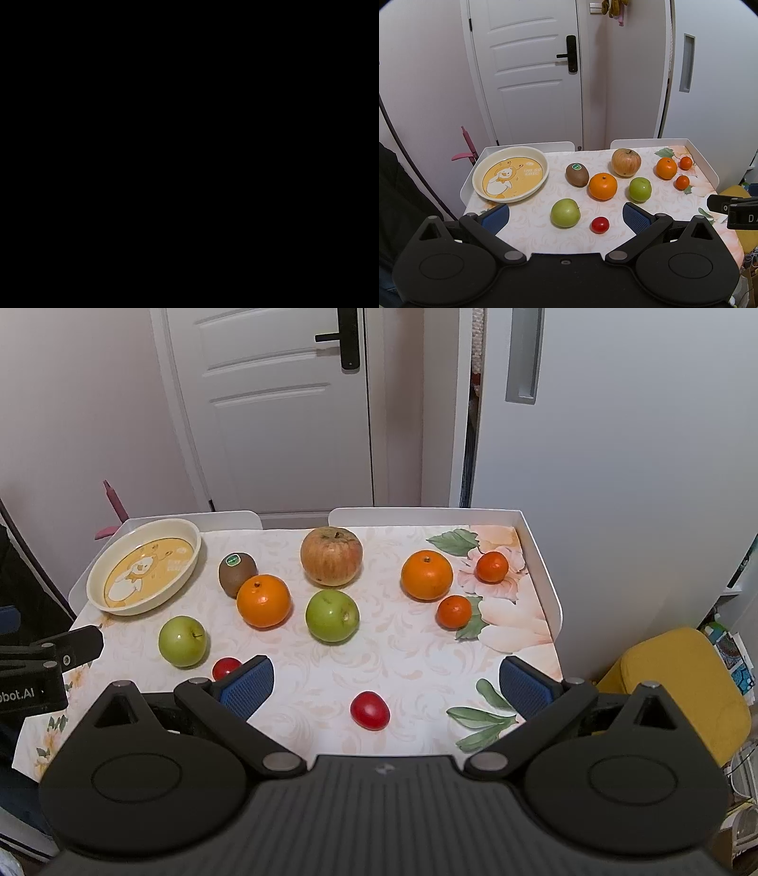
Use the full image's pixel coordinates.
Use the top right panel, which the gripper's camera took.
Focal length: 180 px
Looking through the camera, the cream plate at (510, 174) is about 447 mm away.
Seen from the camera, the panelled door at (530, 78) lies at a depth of 1201 mm.
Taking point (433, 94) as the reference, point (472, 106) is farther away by 456 mm.
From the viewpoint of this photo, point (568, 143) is 503 mm away.
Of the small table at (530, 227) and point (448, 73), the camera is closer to the small table at (530, 227).
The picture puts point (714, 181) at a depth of 349 mm.
